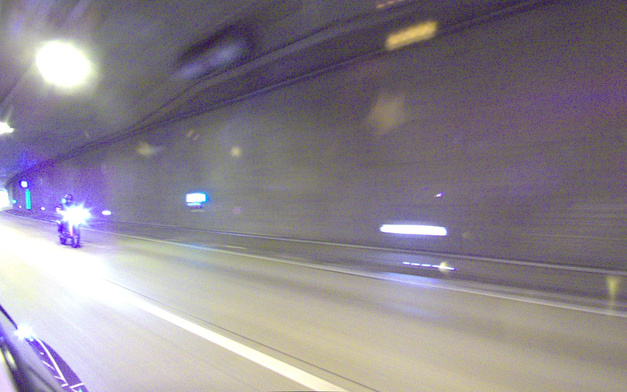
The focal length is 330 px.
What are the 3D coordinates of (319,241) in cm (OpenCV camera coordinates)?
(31, 128, 919)

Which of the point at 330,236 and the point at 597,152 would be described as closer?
the point at 597,152

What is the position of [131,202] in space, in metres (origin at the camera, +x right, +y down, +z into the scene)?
(-9.54, 0.38, 17.58)

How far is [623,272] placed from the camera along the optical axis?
5.27 meters

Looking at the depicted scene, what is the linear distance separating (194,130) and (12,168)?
36.3 m

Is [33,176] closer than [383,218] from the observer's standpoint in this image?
No

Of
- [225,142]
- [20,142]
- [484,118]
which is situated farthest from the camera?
[20,142]

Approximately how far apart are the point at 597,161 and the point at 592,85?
48.6 inches

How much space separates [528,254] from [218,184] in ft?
32.4

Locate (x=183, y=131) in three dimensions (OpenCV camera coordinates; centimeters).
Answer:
(-530, -261, 1374)

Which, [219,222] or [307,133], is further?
[219,222]

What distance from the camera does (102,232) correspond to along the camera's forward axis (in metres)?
15.9

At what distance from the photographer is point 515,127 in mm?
6082

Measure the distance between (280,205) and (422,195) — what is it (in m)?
4.47

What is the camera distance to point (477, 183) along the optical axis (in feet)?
21.5

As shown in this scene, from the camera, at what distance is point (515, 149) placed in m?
6.08

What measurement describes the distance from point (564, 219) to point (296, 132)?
6590 millimetres

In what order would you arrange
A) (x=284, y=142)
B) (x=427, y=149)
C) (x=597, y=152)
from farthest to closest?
(x=284, y=142) → (x=427, y=149) → (x=597, y=152)

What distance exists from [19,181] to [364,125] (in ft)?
185

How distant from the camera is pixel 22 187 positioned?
44005 millimetres

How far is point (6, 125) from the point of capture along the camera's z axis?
15443mm

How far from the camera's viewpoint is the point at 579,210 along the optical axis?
5.57 metres

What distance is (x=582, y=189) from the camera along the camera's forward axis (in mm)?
5530
